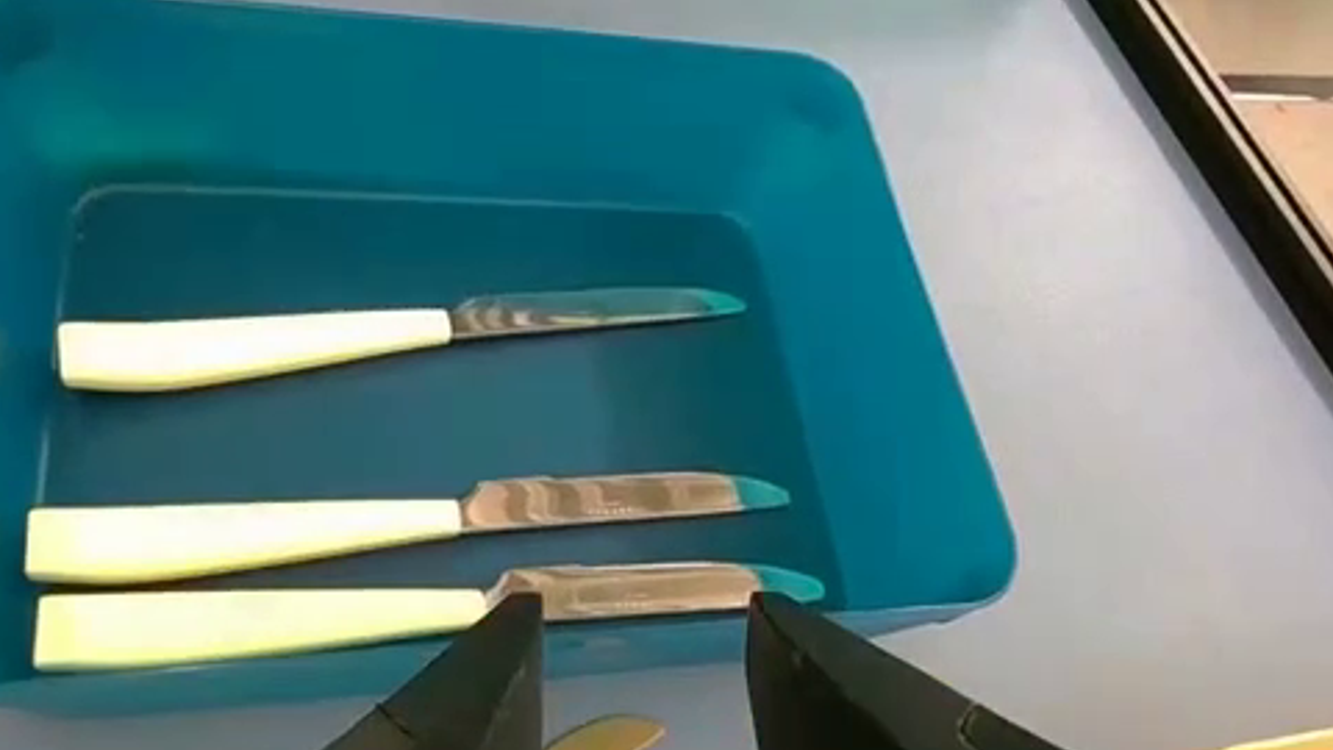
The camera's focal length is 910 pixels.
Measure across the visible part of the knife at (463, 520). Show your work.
Physical span ≈ 21.7 cm
Edge pixels: (27, 549), (786, 499)
Span in pixels = sqrt((786 - 27)^2 + (549 - 499)^2) = 761 px
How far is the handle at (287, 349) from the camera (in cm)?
25.5
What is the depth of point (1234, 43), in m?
2.107
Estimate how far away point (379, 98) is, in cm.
27.8
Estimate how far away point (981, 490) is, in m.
0.235
